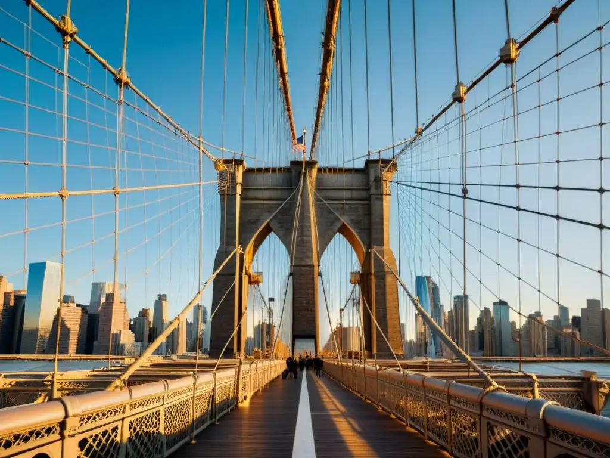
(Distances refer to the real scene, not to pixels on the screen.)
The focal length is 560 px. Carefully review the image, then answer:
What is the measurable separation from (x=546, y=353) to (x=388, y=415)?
704 centimetres

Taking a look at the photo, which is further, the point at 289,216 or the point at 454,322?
the point at 289,216

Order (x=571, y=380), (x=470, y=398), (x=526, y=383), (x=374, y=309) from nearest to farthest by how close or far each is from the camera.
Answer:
(x=470, y=398) < (x=526, y=383) < (x=571, y=380) < (x=374, y=309)

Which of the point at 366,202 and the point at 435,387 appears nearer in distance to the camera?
the point at 435,387

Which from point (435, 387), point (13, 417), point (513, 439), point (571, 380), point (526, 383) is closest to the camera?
point (13, 417)

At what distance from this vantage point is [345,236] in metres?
38.0

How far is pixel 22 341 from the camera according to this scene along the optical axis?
47.9 ft

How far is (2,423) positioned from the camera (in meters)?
2.51

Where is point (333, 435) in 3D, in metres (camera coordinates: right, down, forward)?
(0.32, 2.29, 6.25)

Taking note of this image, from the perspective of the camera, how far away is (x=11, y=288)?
31.7ft

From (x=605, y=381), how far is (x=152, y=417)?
15961mm

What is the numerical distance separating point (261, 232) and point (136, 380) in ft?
88.7

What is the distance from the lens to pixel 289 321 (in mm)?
36188

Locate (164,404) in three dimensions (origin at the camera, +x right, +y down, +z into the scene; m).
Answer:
(-1.24, 1.55, 5.00)

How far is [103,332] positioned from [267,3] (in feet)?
58.8

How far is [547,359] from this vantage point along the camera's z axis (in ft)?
66.0

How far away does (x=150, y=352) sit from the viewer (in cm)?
575

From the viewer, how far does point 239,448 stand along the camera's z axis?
5430 mm

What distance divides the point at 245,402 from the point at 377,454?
570 centimetres

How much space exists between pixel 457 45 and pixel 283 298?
27.0 meters

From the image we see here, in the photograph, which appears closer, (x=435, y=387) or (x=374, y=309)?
(x=435, y=387)

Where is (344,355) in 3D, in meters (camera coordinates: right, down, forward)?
(3.01, 9.57, 42.88)

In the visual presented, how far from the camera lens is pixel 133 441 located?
4137 millimetres
